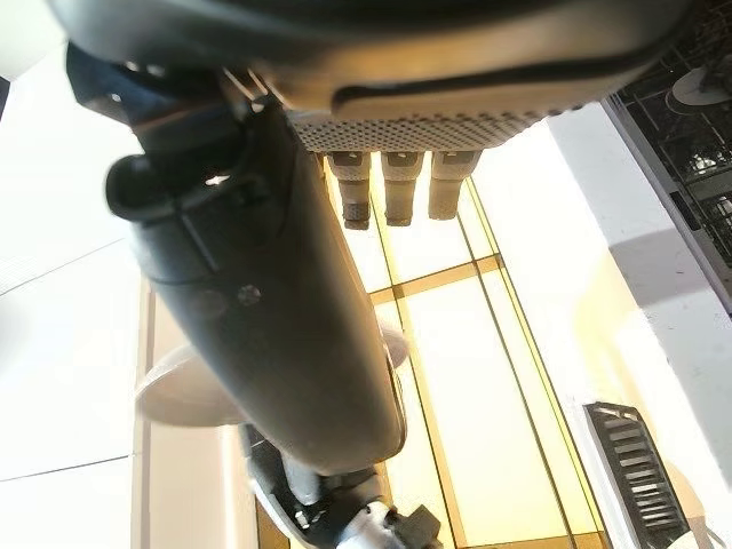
Of the pair the spot at pixel (340, 391) and the spot at pixel (261, 209), the one farther out is the spot at pixel (340, 391).
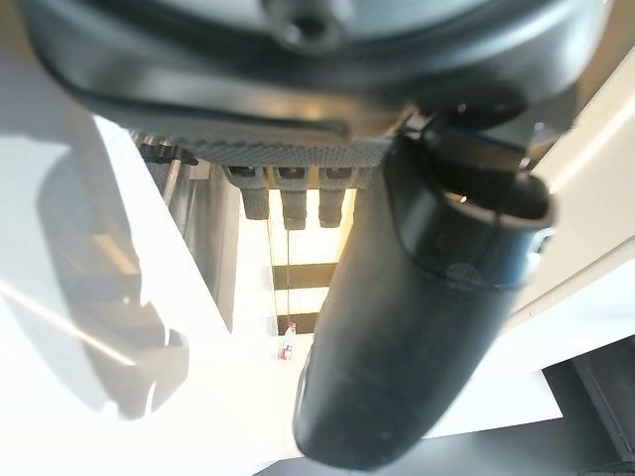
Of the pair the spot at pixel (99, 279) and the spot at pixel (300, 55), the one farther out is the spot at pixel (99, 279).
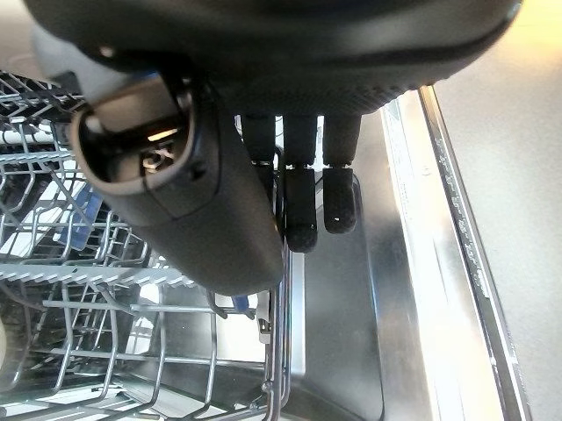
Of the pair the spot at pixel (426, 343) and the spot at pixel (450, 198), the one farther out is the spot at pixel (450, 198).
